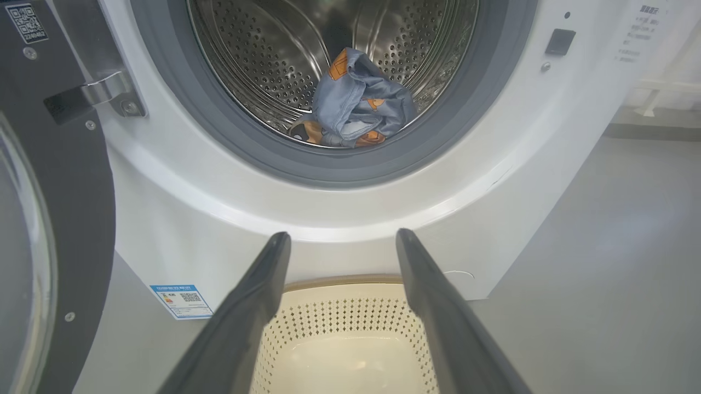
Question: Given the washing machine door located at x=71, y=191 and pixel x=608, y=99, return the one farther from the camera.
Answer: It would be pixel x=608, y=99.

Question: What depth does the camera see pixel x=621, y=29 at (centimetres)?
Answer: About 20.5 centimeters.

Question: Under 18 centimeters from the camera, pixel x=299, y=371?
Answer: No.

